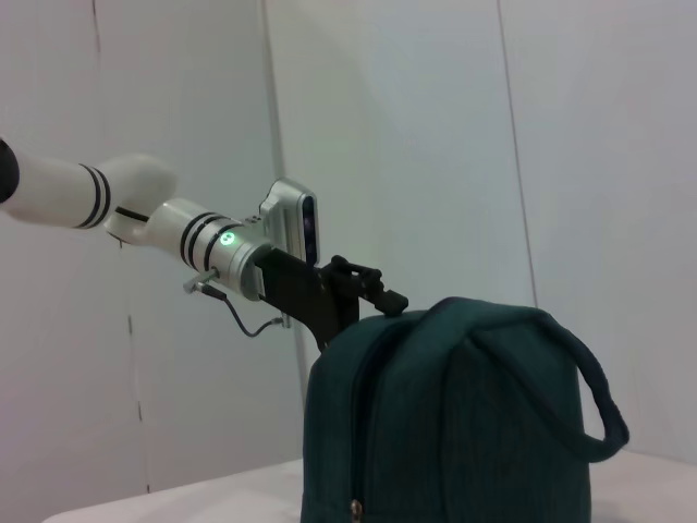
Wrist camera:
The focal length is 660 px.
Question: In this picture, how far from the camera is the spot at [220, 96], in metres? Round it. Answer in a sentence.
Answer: I'd say 1.5 m.

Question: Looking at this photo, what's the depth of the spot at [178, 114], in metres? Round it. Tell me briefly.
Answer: Roughly 1.5 m.

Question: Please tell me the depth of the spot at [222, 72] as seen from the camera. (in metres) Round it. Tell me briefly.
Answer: Approximately 1.5 m.

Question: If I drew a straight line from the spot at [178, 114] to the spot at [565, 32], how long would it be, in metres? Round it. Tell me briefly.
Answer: approx 1.0 m

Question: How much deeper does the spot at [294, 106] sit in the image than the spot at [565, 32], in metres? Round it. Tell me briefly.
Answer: 0.7 m, approximately.

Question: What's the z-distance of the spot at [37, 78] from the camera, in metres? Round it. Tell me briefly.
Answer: Estimated at 1.4 m.

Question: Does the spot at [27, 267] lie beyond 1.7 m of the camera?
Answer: No.

